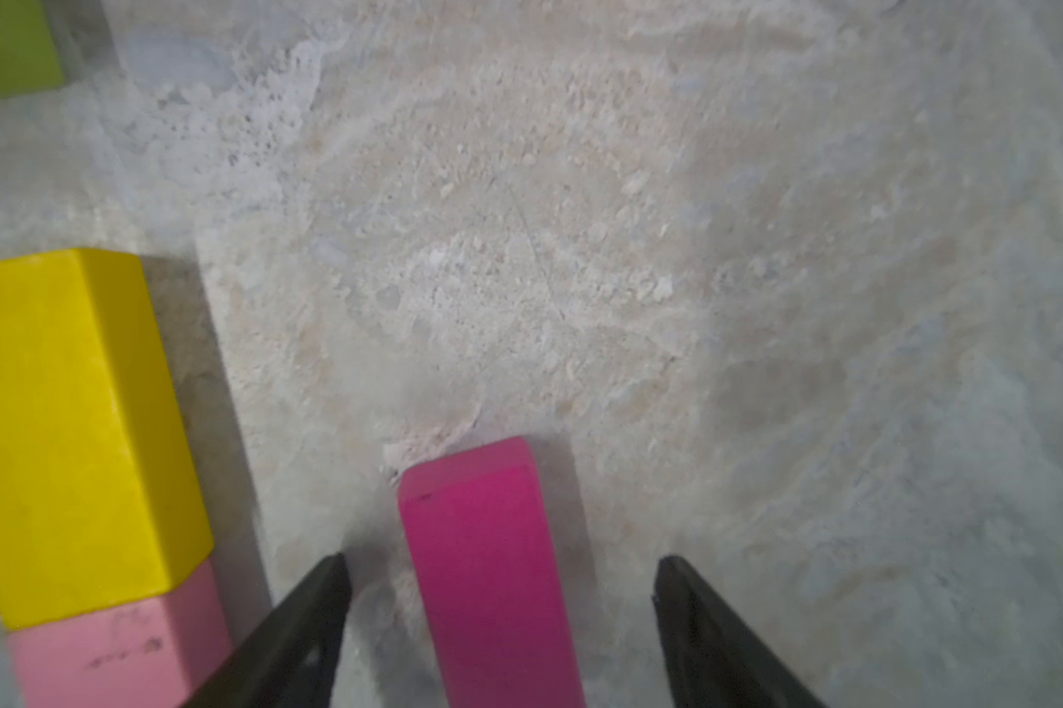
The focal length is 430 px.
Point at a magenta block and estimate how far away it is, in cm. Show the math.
Position in the image: (487, 583)
Edge pixels: (423, 604), (559, 576)
Span in the image = sqrt((559 - 423)^2 + (604 - 576)^2) = 139 px
Physical span: about 2.8 cm
Distance = focal length * physical span / span in the image = 430 * 2.8 / 139 = 8.7 cm
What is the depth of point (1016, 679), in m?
0.139
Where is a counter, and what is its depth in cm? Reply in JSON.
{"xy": [585, 221], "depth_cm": 10.3}
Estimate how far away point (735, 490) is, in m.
0.117
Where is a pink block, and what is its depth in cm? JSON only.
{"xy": [118, 650], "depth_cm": 8.0}
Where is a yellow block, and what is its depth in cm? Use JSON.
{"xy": [58, 418], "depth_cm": 7.7}
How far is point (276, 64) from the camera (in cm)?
9.0
